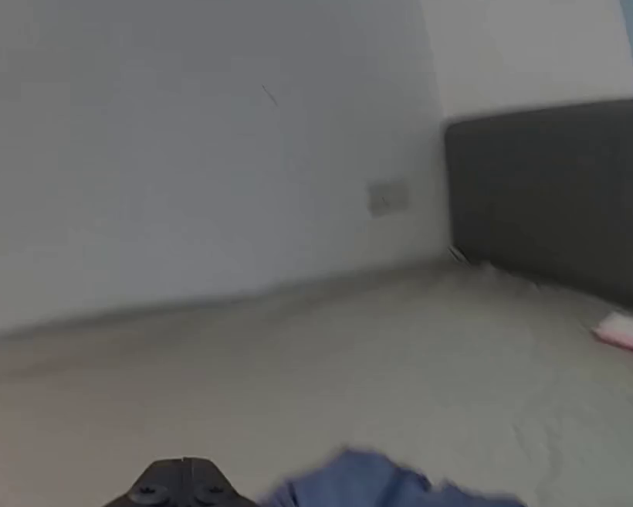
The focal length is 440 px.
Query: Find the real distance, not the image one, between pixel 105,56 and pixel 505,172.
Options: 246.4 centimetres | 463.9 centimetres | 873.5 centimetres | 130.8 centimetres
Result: 130.8 centimetres
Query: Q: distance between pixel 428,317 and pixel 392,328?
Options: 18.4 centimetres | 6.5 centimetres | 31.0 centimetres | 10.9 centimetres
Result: 10.9 centimetres
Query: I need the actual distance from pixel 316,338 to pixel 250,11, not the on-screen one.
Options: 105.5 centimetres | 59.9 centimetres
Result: 105.5 centimetres
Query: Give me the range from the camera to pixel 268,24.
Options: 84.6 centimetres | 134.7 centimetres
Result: 134.7 centimetres
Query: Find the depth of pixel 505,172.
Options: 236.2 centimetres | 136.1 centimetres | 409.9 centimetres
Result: 136.1 centimetres
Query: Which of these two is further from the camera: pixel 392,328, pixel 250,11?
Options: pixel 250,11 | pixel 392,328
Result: pixel 250,11
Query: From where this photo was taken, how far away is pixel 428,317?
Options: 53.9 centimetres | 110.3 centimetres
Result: 110.3 centimetres
